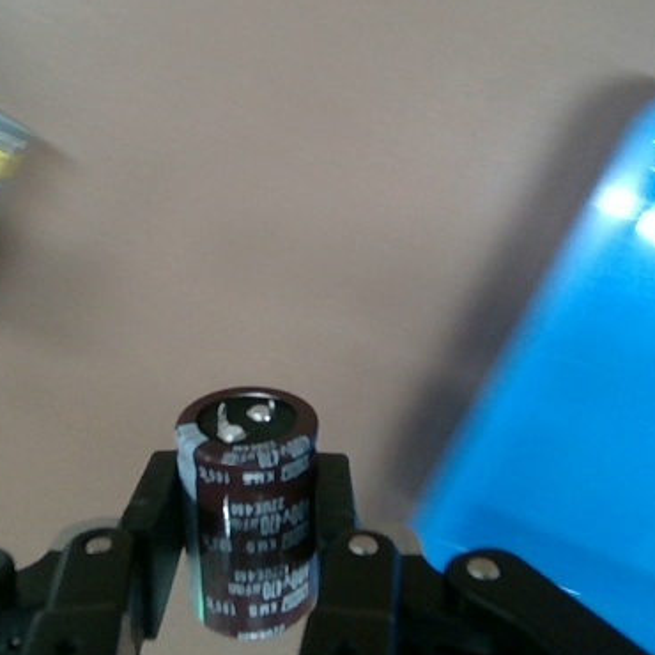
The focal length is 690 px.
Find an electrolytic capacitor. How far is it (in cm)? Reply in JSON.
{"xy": [246, 524], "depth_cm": 14.0}
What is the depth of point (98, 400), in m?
0.307
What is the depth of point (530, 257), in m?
0.307
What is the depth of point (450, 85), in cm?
28.9
